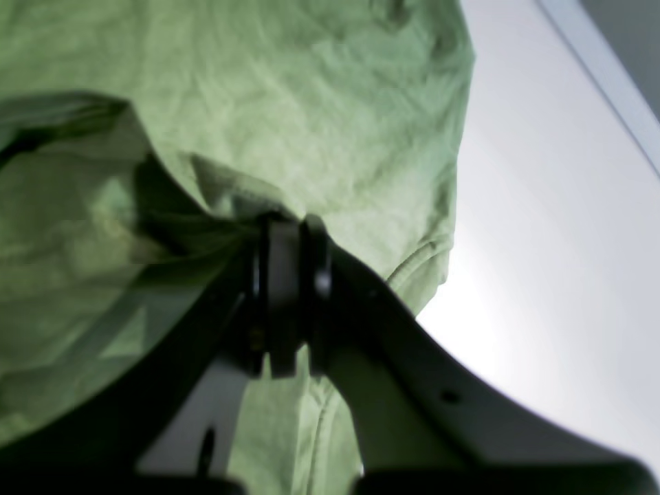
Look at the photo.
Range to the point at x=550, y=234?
Roughly 29.7 cm from the viewpoint.
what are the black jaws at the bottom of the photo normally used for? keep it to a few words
gripping and picking things up
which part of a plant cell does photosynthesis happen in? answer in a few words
the chloroplasts
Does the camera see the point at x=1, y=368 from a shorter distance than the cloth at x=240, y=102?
Yep.
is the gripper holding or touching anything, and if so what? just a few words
a fold of green cloth
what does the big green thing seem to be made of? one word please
fabric
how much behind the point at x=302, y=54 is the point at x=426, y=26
My estimate is 4.8 cm.
